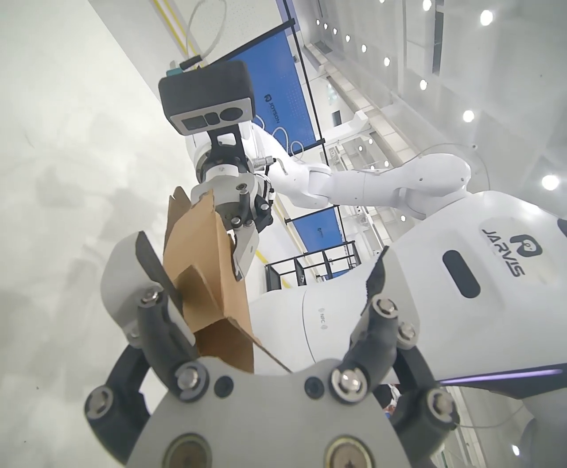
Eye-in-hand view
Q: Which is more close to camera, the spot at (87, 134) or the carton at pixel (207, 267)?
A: carton at pixel (207, 267)
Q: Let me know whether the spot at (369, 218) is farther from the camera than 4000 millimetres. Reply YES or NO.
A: YES
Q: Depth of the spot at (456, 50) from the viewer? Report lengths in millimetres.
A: 3033
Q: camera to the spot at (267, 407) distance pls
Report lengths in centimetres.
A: 5
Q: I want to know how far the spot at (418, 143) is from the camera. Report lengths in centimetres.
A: 453
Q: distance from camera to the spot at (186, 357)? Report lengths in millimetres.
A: 67
